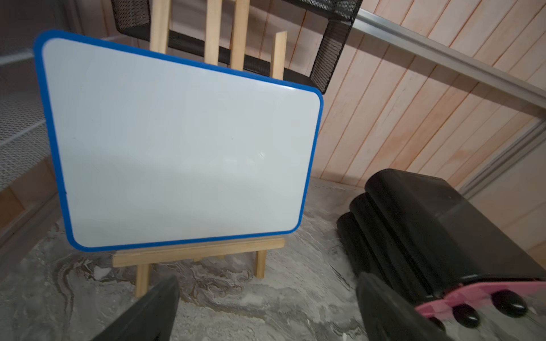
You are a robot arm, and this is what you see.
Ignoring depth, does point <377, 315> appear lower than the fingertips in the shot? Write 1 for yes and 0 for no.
1
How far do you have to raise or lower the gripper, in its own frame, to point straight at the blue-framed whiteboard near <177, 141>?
up 2.6 centimetres
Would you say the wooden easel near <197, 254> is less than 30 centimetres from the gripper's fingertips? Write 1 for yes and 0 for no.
1
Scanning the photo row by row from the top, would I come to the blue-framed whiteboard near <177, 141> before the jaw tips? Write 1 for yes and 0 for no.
1
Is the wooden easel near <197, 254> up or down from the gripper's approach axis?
down
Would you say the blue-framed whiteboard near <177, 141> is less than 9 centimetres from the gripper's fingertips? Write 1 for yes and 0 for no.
0
